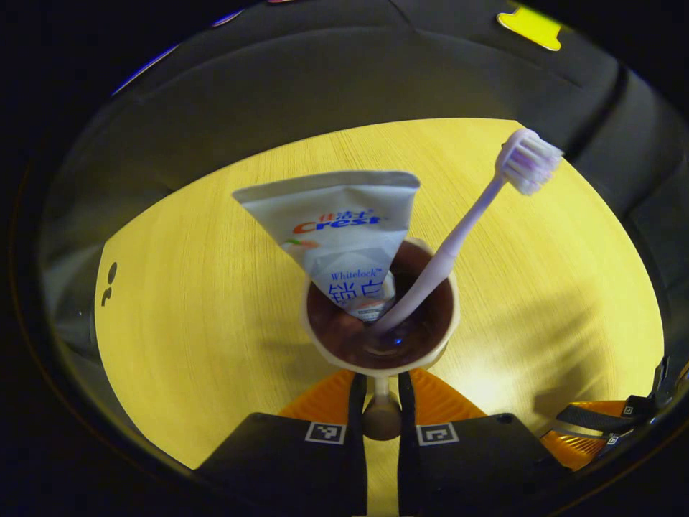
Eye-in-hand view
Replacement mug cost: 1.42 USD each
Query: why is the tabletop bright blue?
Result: It isn't, it's yellowish.
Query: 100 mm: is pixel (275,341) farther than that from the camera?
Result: Yes.
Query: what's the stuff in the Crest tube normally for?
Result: Cleaning teeth.
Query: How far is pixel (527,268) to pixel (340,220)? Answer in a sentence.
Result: A straight line from pixel (527,268) to pixel (340,220) would be 221 mm long.
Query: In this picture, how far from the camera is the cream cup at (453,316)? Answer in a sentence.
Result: In camera coordinates, the cream cup at (453,316) has a depth of 92 mm.
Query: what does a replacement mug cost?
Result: A replacement mug costs 1.42 USD.
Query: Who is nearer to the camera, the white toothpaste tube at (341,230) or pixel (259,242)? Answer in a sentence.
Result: Of the white toothpaste tube at (341,230) and pixel (259,242), the shallower in depth is the white toothpaste tube at (341,230).
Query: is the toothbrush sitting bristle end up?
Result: Yes, bristles up.
